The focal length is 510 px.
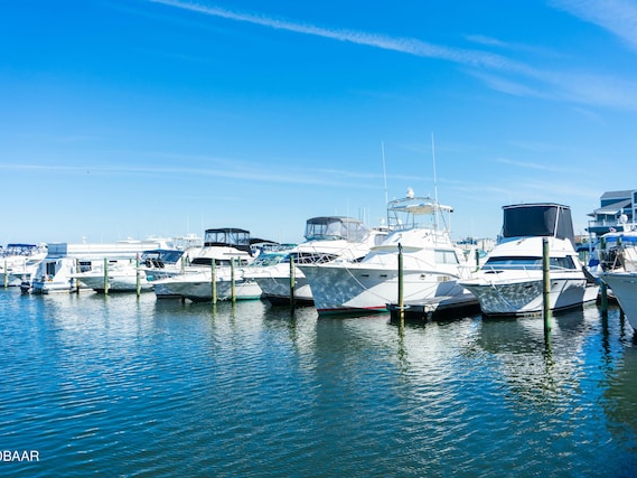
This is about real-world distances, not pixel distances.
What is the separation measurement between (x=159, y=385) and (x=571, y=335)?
15.8m

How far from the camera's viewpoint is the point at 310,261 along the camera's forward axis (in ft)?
112

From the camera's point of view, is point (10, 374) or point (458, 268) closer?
point (10, 374)

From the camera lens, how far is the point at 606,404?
1228 centimetres

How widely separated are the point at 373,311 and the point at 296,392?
45.9 feet

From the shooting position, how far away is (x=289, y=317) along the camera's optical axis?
91.3 ft

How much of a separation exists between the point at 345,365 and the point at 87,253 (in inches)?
1691

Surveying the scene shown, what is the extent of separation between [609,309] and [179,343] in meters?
22.1

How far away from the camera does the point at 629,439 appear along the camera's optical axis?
10.3 meters

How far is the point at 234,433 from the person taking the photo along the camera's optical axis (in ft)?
35.4

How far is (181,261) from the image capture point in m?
48.6

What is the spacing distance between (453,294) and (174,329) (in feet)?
48.2

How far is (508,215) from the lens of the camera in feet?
97.1

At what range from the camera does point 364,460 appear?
9.48m

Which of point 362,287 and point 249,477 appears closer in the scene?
point 249,477

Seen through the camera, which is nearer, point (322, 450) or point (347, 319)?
point (322, 450)

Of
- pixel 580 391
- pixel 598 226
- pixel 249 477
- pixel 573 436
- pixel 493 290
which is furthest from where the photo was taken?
pixel 598 226

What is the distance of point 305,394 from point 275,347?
6.17 meters

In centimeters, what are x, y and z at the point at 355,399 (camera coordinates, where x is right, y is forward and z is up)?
(94, 1308, -407)

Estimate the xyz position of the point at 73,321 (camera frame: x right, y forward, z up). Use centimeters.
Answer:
(-1347, 2790, -456)

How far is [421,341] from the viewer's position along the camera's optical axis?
20.2 m

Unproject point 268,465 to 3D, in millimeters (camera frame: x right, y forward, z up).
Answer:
(-919, 9324, -4117)

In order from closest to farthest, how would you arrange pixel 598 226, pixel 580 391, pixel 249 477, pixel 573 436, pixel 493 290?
pixel 249 477 < pixel 573 436 < pixel 580 391 < pixel 493 290 < pixel 598 226
